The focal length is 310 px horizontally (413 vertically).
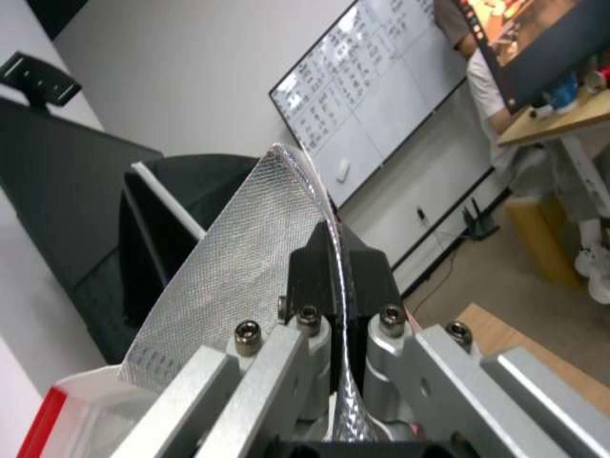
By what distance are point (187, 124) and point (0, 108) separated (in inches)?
77.01

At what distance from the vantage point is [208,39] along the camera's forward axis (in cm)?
254.0

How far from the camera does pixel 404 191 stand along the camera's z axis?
109.40 inches

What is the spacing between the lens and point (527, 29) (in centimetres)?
91.0

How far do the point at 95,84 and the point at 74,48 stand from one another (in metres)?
0.286

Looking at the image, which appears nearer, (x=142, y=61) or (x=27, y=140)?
(x=27, y=140)

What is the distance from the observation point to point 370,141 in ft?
7.950

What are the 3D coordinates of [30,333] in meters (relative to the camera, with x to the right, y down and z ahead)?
(-0.668, 0.182, 0.744)

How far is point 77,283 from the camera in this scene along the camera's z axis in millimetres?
698

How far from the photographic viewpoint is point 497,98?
1462 millimetres

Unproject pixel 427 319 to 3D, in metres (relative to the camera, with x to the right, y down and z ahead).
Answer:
(0.929, 0.488, 2.333)

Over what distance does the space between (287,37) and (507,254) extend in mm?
2100

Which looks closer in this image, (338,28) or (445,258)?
(338,28)

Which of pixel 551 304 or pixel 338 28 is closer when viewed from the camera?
pixel 551 304

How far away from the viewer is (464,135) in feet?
9.036

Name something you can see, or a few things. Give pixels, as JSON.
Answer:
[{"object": "foil wall", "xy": [255, 267]}]

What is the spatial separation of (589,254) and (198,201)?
1614mm

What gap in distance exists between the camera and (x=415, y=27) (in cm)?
235.0
